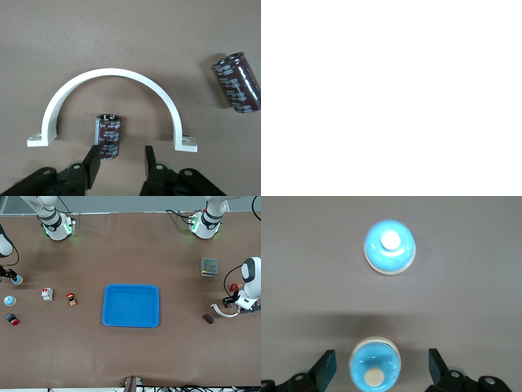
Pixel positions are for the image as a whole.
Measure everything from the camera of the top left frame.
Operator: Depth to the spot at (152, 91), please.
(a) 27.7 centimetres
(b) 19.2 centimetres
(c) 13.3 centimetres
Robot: b
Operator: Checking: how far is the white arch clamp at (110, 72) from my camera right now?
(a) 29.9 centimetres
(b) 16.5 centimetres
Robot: b
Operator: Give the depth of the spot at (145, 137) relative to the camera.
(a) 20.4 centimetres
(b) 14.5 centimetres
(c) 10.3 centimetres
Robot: a
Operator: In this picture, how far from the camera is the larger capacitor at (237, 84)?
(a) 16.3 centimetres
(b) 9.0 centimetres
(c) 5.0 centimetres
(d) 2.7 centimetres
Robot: a
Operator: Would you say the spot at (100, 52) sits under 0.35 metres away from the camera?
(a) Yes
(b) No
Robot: a
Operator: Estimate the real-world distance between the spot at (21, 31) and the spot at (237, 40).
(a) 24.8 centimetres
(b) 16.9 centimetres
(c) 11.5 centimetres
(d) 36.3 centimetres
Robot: a
